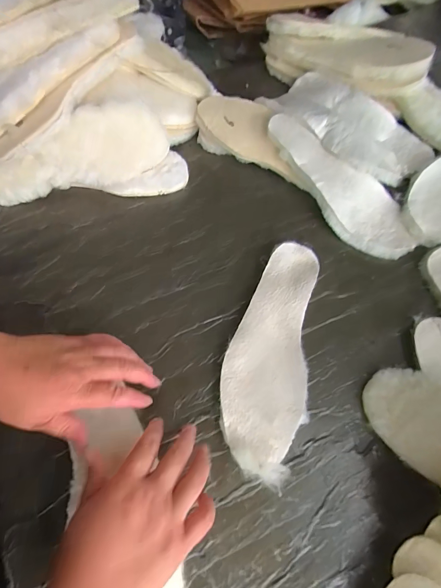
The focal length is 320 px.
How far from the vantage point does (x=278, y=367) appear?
14.68 inches

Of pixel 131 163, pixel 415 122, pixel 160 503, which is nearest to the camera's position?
pixel 160 503

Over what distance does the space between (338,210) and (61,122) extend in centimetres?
39.3

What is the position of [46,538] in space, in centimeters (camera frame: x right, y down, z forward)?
(-16.8, 23.6, 31.1)

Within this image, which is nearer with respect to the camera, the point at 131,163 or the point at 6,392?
the point at 6,392

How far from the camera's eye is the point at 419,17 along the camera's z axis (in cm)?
70.8

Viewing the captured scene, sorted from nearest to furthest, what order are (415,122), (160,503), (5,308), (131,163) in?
(160,503)
(5,308)
(131,163)
(415,122)

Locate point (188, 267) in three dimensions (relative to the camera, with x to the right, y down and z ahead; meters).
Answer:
(-0.044, -0.037, 0.446)

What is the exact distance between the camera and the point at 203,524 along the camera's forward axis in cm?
26.7

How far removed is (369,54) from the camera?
0.541 metres

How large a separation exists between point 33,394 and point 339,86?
61.4cm

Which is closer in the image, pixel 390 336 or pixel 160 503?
pixel 160 503

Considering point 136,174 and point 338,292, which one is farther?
point 136,174

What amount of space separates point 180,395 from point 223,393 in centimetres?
5.2

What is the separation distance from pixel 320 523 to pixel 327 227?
14.32 inches

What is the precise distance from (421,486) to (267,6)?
32.16 inches

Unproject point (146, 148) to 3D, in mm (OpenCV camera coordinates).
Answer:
(-109, -214, 474)

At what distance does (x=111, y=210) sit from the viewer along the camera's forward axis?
492 mm

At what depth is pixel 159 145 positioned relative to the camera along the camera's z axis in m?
0.475

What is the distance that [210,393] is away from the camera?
0.376 m

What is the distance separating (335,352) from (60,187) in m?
0.442

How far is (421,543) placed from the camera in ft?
0.930

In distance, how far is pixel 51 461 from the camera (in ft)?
1.103
